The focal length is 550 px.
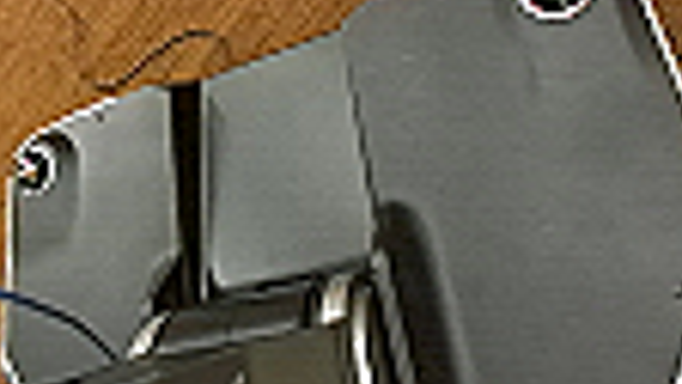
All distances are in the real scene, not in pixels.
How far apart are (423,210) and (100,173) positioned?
324mm

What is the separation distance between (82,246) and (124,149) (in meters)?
0.106

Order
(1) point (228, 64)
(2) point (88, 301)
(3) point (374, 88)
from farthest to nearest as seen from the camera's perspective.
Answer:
(1) point (228, 64), (2) point (88, 301), (3) point (374, 88)

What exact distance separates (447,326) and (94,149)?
0.383 meters

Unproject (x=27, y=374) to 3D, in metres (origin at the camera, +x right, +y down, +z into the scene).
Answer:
(-0.315, 0.184, 0.552)

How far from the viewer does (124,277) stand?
20.45 inches

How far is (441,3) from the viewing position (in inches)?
17.63

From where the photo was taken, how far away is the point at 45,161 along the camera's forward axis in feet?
1.873

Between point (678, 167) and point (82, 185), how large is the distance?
51.7 cm

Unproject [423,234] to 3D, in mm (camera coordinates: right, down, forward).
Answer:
(63, 32, 425)

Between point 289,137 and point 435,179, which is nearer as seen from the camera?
point 435,179

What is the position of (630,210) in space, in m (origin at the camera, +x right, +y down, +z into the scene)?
(0.200, 0.012, 0.386)

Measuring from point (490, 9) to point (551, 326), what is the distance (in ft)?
0.799

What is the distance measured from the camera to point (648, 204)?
38.2cm

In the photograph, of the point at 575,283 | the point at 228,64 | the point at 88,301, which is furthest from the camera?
the point at 228,64

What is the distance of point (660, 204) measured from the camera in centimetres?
37.8

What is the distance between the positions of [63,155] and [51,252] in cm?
10.1

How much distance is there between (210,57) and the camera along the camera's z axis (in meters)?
0.840

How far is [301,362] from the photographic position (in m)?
0.315

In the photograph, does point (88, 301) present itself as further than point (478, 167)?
Yes

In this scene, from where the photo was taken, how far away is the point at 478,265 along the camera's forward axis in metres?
0.409

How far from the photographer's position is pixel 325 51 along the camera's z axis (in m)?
0.511
